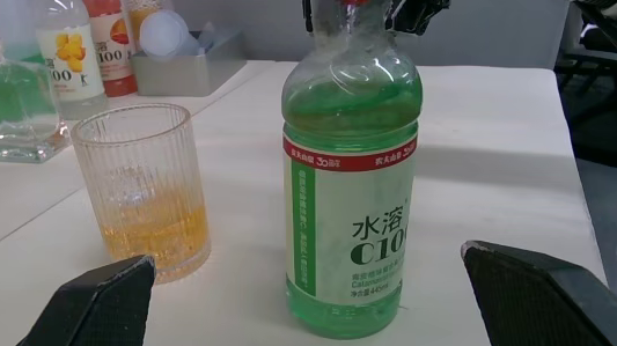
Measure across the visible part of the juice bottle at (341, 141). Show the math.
Physical span ~ 5.6 cm
Edge pixels: (284, 141), (416, 141)
Apparent span = 416 - 284 = 132 px
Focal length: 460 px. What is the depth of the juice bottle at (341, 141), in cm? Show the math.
Depth = focal length * physical span / apparent span = 460 * 5.6 / 132 = 19.5 cm
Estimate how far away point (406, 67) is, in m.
0.182
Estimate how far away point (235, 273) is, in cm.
28.6
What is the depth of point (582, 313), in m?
0.065
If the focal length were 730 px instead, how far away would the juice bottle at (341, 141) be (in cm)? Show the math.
Depth = focal length * physical span / apparent span = 730 * 5.6 / 132 = 31.0 cm
